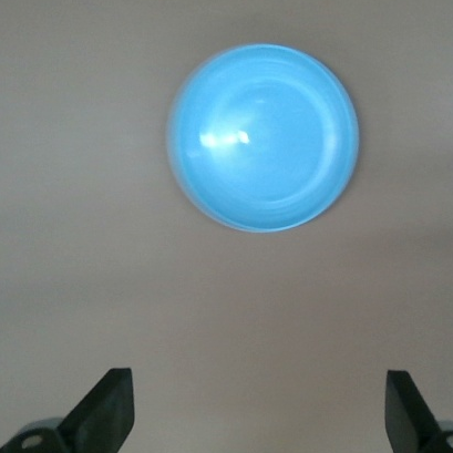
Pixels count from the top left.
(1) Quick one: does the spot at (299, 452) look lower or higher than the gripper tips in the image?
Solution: lower
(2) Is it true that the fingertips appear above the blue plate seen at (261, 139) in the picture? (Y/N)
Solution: N
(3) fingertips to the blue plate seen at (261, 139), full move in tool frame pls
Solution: left 1.7 centimetres, then up 13.8 centimetres, then forward 33.1 centimetres
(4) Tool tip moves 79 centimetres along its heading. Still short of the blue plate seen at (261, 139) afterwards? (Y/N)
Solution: N
